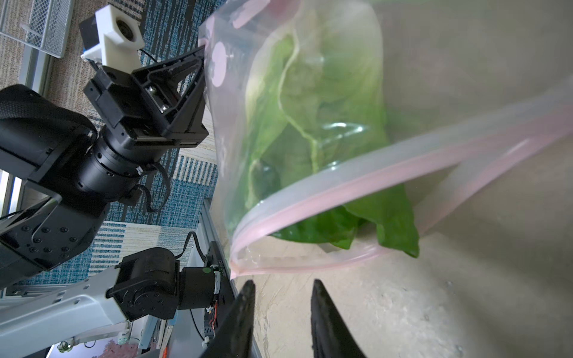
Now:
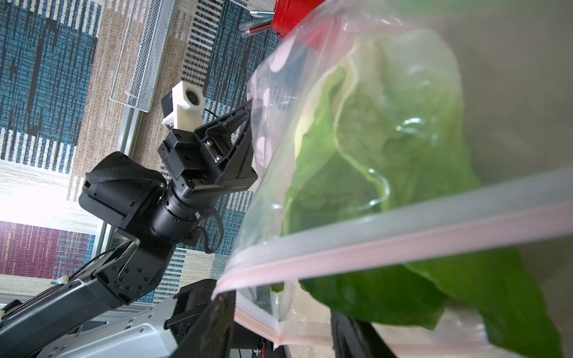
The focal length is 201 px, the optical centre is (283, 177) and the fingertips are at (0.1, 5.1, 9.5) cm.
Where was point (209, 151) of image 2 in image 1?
[153, 99]
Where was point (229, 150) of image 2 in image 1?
[177, 100]
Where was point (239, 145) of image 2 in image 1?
[189, 96]
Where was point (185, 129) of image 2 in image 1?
[119, 68]
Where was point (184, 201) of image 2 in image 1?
[122, 154]
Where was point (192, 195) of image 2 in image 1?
[134, 147]
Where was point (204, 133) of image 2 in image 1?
[145, 77]
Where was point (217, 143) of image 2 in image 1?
[162, 90]
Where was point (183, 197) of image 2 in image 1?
[123, 148]
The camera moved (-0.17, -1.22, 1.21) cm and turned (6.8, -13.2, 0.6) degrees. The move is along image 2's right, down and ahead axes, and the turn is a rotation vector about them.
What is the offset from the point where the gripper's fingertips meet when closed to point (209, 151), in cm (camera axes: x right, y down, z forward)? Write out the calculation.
In image 1: (153, 99)
Lens distortion: small, but non-square pixels can throw off triangulation
Depth by eye ≈ 21.9 cm
Right of the camera ≈ -8.0 cm
Down from the camera ≈ -2.6 cm
From the fingertips = (right, down, depth) - fingertips = (-8.0, -2.6, 21.9) - (0.1, 5.1, 9.5) = (-8.1, -7.7, 12.4) cm
Is that point where the fingertips would close? no
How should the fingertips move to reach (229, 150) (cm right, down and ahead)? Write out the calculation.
In image 1: (177, 100)
Lens distortion: small, but non-square pixels can throw off triangulation
Depth by eye ≈ 22.8 cm
Right of the camera ≈ -6.1 cm
Down from the camera ≈ -2.8 cm
From the fingertips = (right, down, depth) - fingertips = (-6.1, -2.8, 22.8) - (0.1, 5.1, 9.5) = (-6.2, -7.9, 13.3) cm
Is that point where the fingertips would close? no
